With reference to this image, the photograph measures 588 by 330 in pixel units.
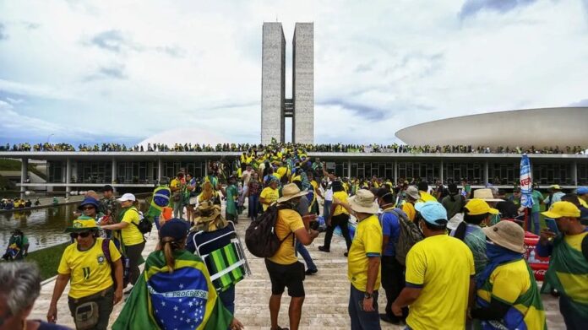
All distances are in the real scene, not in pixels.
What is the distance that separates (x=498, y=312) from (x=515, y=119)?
6081 centimetres

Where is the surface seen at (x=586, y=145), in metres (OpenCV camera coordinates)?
(43.98, -2.92, 51.97)

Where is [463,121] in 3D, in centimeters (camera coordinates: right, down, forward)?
(2849, -725, 5819)

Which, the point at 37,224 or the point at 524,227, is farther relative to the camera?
the point at 37,224

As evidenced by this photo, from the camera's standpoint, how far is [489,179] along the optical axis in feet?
126

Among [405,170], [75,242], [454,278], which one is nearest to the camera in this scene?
[454,278]

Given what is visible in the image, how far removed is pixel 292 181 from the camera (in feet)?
23.9

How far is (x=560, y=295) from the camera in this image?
2930 mm

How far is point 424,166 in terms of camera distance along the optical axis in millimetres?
38938

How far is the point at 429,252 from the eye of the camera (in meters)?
2.26

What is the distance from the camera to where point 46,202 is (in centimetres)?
2484

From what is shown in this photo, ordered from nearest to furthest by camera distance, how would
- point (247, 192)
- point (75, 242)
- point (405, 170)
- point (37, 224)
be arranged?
point (75, 242)
point (247, 192)
point (37, 224)
point (405, 170)

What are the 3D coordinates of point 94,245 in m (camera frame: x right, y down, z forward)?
(-1.79, 0.72, 3.09)

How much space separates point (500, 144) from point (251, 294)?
59.8 meters

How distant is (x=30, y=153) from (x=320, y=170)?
113ft

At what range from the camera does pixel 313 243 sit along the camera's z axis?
25.7ft

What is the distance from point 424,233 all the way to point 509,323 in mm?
754

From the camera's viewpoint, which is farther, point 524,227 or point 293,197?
point 524,227

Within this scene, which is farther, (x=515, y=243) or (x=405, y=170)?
(x=405, y=170)

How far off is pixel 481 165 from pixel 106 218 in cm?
4169

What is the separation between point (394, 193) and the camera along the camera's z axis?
11.8m

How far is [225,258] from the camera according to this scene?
288 centimetres

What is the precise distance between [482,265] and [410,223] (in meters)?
0.92
